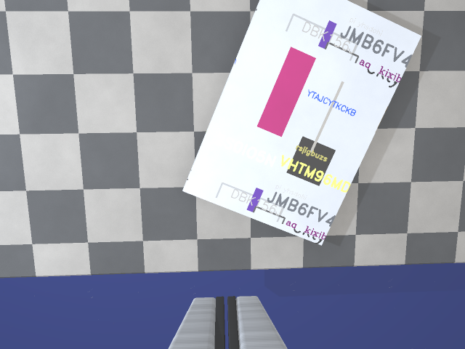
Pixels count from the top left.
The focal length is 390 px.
lateral correction for the book: 8 cm to the right.
distance camera to the book: 40 cm.
the spot at x=158, y=128 side-to-side offset from the jaws: 7 cm to the left.
Wrist-cam up/down from the gripper's centerline toward the book: Up.
sideways move to the spot at x=23, y=242: 22 cm to the left.
TCP lateral offset to the spot at x=80, y=133: 15 cm to the left.
